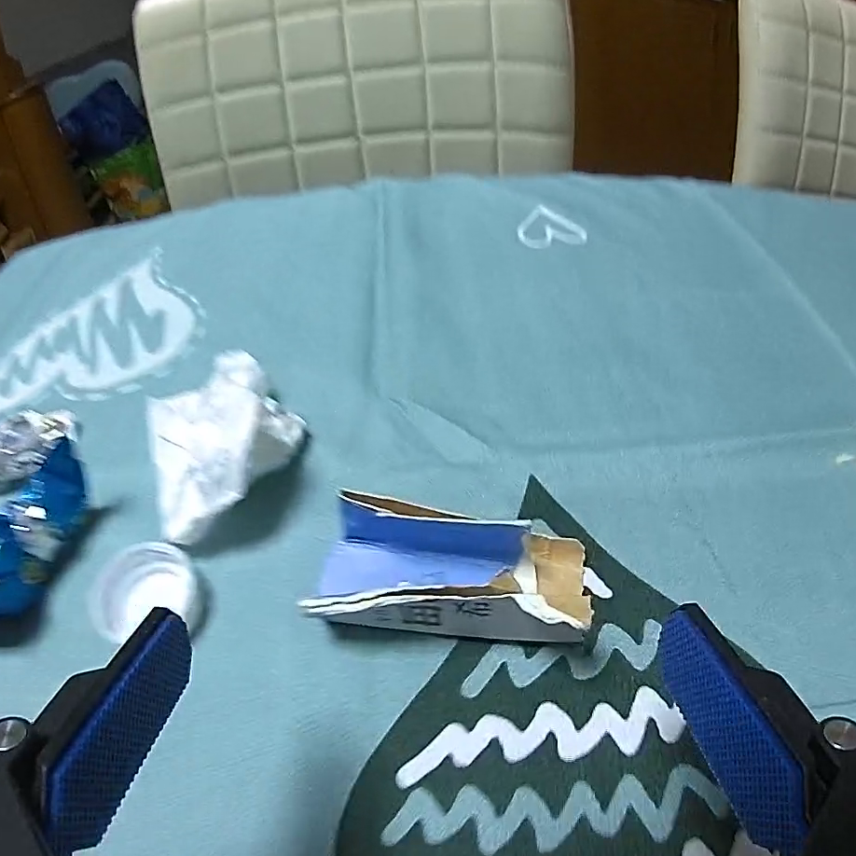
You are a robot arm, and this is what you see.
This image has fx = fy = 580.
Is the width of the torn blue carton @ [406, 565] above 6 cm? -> no
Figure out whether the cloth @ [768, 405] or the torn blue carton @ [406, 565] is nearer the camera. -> the torn blue carton
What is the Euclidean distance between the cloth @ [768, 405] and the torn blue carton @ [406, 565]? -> approx. 17.5 cm
